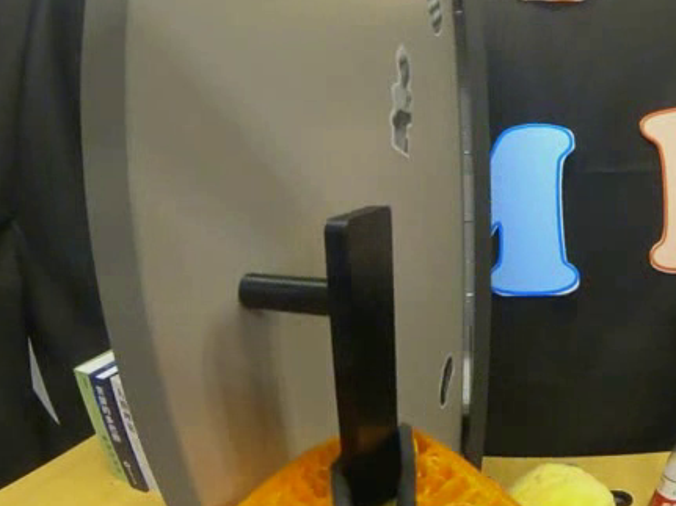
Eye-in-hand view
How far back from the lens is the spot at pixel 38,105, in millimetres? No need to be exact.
814 mm

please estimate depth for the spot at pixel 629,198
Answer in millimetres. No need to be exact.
777 mm

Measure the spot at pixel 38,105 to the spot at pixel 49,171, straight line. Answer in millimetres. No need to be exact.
149 mm

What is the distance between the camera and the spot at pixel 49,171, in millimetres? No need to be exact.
829 mm

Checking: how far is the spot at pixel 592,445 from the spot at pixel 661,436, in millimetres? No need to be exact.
145 mm

